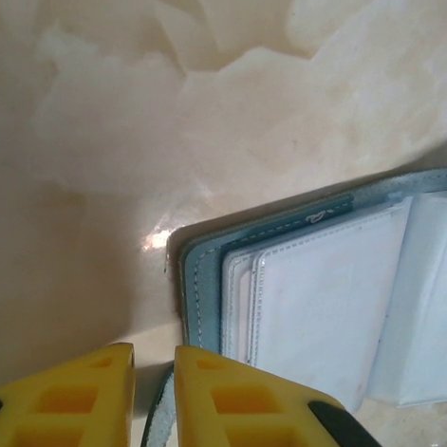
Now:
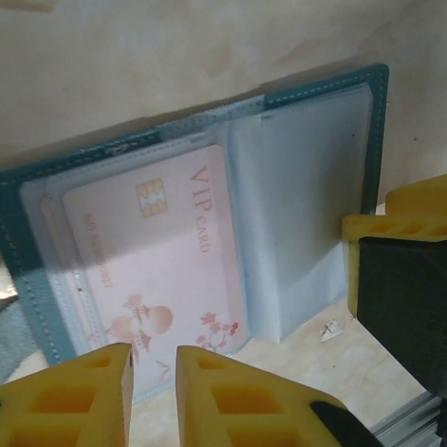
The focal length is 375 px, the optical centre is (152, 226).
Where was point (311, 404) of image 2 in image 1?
on the gripper
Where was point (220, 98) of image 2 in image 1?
[411, 163]
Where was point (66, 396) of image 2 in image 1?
on the gripper
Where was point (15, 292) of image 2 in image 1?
hidden
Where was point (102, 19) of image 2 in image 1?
[348, 72]
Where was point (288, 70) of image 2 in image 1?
out of view
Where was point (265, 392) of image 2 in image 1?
on the gripper
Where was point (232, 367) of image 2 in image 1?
on the gripper
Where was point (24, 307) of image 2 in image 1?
hidden
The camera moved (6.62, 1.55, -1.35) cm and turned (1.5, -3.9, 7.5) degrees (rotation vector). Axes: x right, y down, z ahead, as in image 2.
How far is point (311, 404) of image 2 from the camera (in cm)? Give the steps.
Match in image 1: it moves with the camera, so can't triangulate
Depth by eye ≈ 6.2 cm
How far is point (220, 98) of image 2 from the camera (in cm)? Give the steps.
Match in image 1: (411, 163)
Lens distortion: small
Without the rotation = (411, 163) rotated by (-1.5, 3.9, -7.5) degrees = (438, 134)
Shift in x = 438 - 220 = 218 px
Pixels from centre = 438 - 152 = 286 px
Depth = (focal length · move right - pixels from centre · move ahead) / shift = (375 · 6.62 - 286 · (-1.35)) / 218 = (2482.5 - (-386.1)) / 218 = 2868.6 / 218 = 13.2 cm
